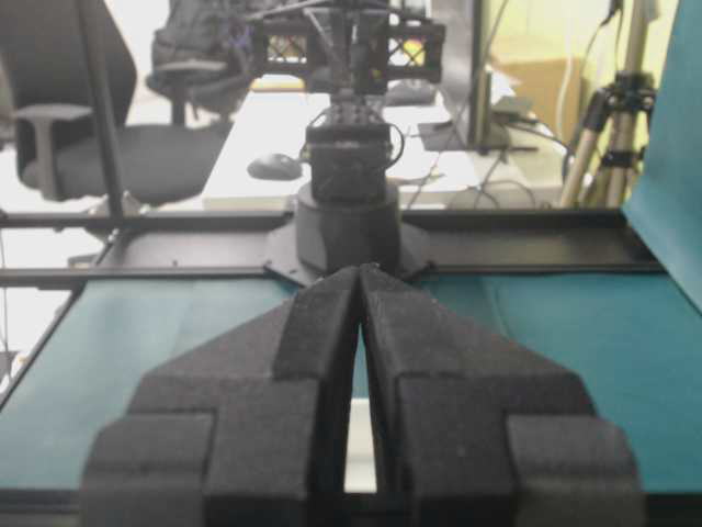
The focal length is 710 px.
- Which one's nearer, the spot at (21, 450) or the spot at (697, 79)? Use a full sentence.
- Between the spot at (21, 450) and the spot at (697, 79), the one closer to the camera is the spot at (21, 450).
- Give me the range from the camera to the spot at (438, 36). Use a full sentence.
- The distance between the camera and the spot at (438, 36) comes out to 62.6 centimetres.
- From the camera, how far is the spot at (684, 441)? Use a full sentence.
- The spot at (684, 441) appears at a camera distance of 57.3 centimetres.
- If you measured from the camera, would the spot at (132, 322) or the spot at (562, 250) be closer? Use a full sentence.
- Of the spot at (132, 322) and the spot at (562, 250), the lower depth value goes to the spot at (132, 322).
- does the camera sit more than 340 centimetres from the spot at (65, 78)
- nope
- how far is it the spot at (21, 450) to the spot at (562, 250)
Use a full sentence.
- The spot at (562, 250) lies at a distance from the spot at (21, 450) of about 63.1 centimetres.
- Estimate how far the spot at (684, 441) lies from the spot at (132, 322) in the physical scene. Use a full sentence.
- The spot at (684, 441) lies at a distance from the spot at (132, 322) of about 52.8 centimetres.
